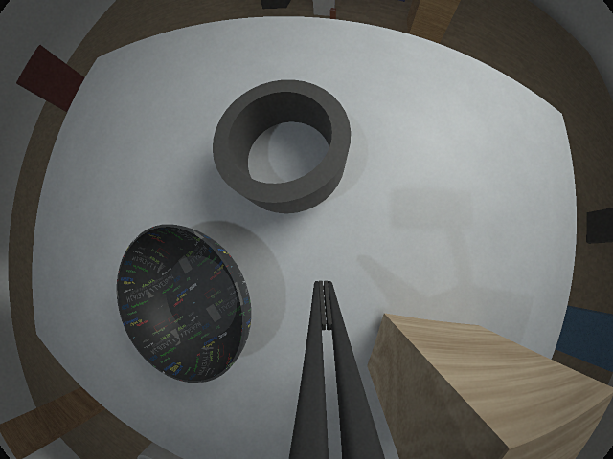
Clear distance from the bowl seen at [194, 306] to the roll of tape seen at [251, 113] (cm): 3.9cm
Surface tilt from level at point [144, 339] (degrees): 82°
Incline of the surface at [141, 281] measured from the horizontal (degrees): 64°
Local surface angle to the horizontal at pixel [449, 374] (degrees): 90°
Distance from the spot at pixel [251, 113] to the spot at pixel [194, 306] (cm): 18.0cm
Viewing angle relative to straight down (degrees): 6°
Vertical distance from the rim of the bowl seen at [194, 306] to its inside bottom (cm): 4.7cm
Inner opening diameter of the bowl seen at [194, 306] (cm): 12.5cm
